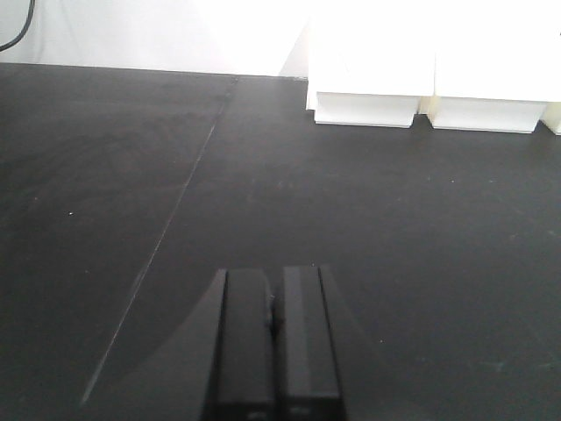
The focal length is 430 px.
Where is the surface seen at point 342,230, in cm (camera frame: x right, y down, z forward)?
(6.4, 3.6, 39.1)

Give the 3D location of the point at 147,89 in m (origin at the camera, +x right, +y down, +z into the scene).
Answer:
(-0.198, -0.162, 0.695)

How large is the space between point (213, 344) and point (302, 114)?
0.56 metres

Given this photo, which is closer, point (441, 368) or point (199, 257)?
point (441, 368)

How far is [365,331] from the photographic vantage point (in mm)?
297

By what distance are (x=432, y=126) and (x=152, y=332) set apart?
456mm

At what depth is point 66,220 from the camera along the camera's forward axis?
0.40 metres

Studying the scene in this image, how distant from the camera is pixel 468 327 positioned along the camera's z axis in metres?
0.30

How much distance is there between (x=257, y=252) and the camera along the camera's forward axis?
0.36 metres

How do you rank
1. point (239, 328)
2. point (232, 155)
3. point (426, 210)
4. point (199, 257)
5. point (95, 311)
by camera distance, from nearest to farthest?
point (239, 328) < point (95, 311) < point (199, 257) < point (426, 210) < point (232, 155)

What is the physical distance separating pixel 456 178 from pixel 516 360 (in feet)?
0.76

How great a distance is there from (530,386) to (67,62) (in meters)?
0.82

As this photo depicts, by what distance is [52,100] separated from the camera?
0.64m

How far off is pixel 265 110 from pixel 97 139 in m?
0.23

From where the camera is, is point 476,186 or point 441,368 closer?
point 441,368

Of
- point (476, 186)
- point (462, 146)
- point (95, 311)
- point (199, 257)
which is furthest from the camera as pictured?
point (462, 146)

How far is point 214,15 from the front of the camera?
73.2 centimetres

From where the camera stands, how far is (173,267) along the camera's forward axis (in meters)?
0.34

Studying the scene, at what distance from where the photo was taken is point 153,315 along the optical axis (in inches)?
11.98

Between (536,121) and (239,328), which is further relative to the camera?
(536,121)

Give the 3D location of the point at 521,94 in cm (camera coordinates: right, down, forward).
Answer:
(30.5, -11.7, 53.4)

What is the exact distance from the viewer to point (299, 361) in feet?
0.26

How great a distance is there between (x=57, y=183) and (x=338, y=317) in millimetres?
426
